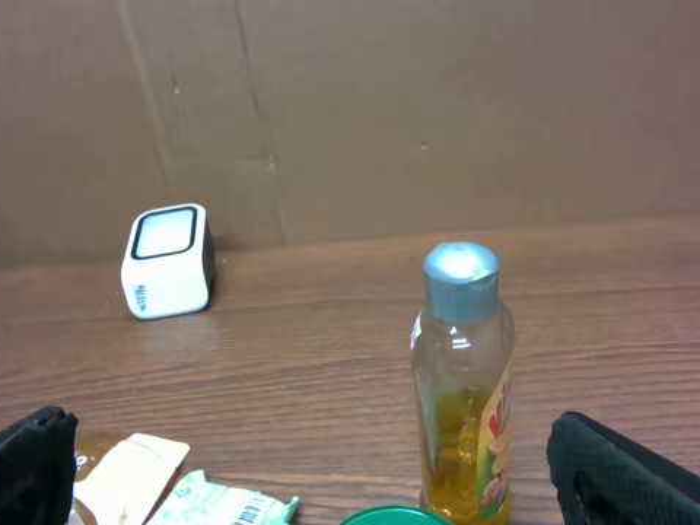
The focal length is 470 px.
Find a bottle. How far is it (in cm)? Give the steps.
Location: (463, 330)
Opposite edges: (414, 383), (509, 383)
Size in pixels = 509 - 414 = 95 px
Physical size ≈ 4.2 cm
Depth = focal length · physical size / size in pixels = 470 · 4.2 / 95 = 20.8 cm
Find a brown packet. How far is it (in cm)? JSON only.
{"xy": [126, 464], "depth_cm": 31.0}
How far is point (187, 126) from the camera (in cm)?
60.5
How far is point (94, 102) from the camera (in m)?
0.611
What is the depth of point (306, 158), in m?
0.599
